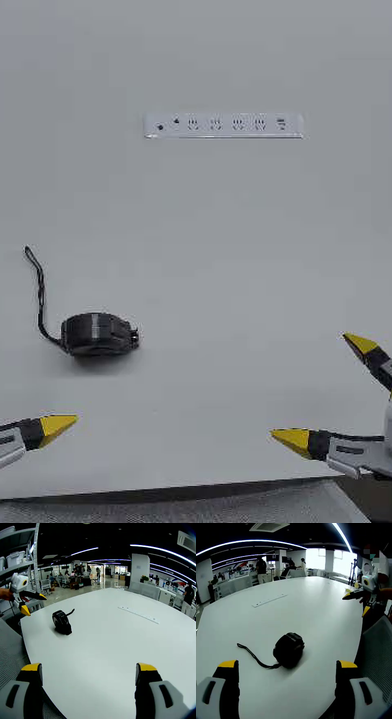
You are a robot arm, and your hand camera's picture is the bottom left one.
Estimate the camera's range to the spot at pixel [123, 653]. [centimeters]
~26.5 centimeters

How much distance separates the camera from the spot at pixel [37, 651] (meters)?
~0.245 meters

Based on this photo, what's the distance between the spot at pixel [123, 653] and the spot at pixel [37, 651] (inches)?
~12.1 inches

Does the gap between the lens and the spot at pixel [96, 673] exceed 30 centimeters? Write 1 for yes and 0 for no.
0

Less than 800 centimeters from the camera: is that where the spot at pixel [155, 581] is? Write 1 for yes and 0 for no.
1

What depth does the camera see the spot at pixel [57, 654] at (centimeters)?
~25.0 centimeters

